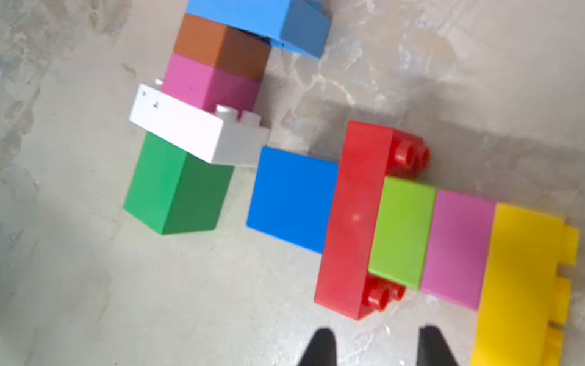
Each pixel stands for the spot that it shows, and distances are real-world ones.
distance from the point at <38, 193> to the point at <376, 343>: 27.9 centimeters.
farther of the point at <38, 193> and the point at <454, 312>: The point at <38, 193>.
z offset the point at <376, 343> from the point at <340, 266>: 2.6 centimeters.
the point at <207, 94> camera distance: 20.2 centimeters.
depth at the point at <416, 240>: 13.6 centimeters.
